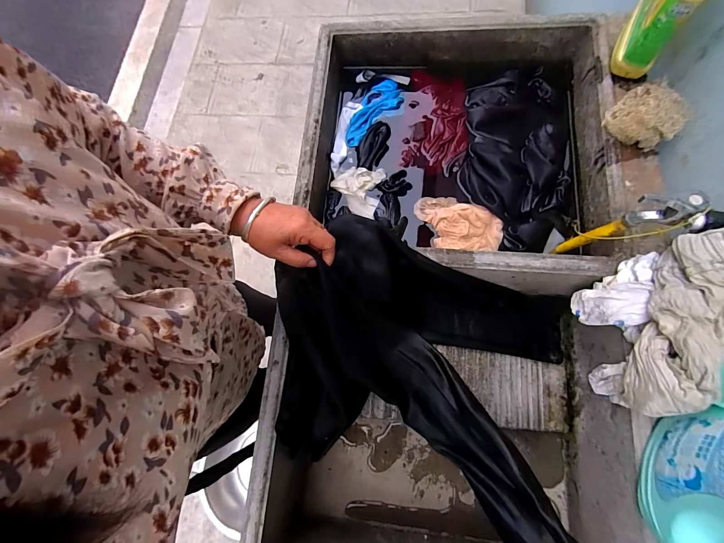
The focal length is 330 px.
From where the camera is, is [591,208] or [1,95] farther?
[591,208]

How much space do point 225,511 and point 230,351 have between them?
2.865 ft

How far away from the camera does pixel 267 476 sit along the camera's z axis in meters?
0.477

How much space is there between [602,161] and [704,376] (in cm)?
34.7

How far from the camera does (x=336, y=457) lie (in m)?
0.634

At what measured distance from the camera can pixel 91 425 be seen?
18.9 cm

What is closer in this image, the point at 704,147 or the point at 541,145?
the point at 704,147

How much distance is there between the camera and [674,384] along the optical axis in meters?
0.374

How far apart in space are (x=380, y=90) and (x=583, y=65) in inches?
14.98

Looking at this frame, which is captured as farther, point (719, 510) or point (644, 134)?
point (644, 134)

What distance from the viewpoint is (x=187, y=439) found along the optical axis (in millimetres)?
241

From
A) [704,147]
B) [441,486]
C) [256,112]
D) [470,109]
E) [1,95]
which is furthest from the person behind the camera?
[256,112]

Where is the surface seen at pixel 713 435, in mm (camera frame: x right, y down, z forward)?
(378, 176, 359)

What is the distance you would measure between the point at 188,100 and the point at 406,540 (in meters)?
1.826

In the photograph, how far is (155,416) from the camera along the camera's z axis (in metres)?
0.222

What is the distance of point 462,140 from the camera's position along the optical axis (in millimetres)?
664

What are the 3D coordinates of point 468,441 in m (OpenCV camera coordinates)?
(0.133, 0.211, 0.417)

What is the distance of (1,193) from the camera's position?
6.93 inches

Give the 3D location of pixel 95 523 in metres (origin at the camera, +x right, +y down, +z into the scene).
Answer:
(-0.135, 0.128, 0.170)

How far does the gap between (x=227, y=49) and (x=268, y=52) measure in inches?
7.84

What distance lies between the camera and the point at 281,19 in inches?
62.88

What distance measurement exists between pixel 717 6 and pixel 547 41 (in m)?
0.233

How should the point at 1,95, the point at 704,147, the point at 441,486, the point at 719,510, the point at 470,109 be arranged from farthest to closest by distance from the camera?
the point at 470,109 → the point at 441,486 → the point at 704,147 → the point at 719,510 → the point at 1,95
